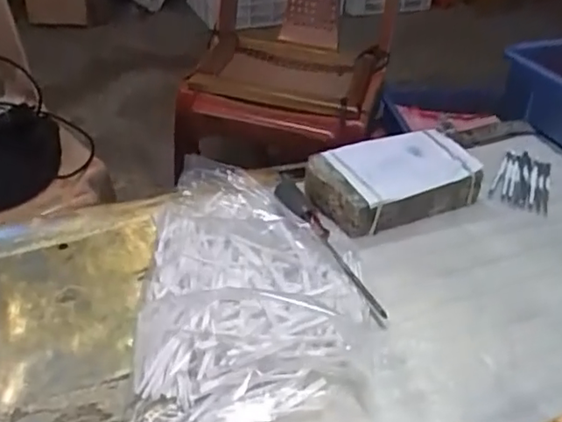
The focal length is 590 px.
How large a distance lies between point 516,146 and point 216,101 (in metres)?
0.63

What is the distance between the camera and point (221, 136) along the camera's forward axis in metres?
1.19

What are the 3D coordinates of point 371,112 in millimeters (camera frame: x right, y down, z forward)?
(182, -198, 1179)

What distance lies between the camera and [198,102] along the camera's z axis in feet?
3.81

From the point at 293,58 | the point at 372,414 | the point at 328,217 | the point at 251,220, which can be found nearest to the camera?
the point at 372,414

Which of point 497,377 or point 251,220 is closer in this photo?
point 497,377

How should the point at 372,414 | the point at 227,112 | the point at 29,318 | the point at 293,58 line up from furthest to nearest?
the point at 293,58, the point at 227,112, the point at 29,318, the point at 372,414

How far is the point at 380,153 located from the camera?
1.973 feet

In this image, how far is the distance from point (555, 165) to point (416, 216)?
22.1cm

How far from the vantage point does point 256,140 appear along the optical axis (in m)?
1.18

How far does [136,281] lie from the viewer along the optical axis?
1.628ft

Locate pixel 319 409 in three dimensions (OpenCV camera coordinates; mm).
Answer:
(26, 135, 401)

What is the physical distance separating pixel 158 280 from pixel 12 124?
574 mm

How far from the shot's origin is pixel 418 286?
50.1cm

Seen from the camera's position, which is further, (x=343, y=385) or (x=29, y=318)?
(x=29, y=318)

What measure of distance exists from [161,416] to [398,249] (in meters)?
0.26

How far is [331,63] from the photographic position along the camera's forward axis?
1354mm

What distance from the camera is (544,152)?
695mm

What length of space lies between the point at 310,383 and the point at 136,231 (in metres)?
0.23

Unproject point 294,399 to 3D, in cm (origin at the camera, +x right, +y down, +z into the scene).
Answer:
(0.9, 12.9, 40.2)

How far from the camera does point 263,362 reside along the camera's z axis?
0.40m

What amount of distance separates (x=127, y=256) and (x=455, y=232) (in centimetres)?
31.1
